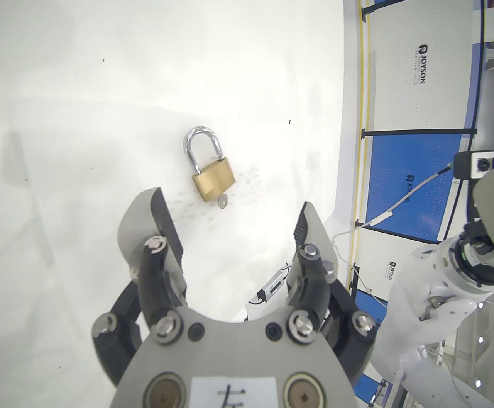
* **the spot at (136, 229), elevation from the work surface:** 8.1 centimetres
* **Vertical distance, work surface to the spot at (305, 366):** 16.7 centimetres
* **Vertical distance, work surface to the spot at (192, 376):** 14.6 centimetres
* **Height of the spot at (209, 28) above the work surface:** 0.0 centimetres
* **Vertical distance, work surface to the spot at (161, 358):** 13.6 centimetres
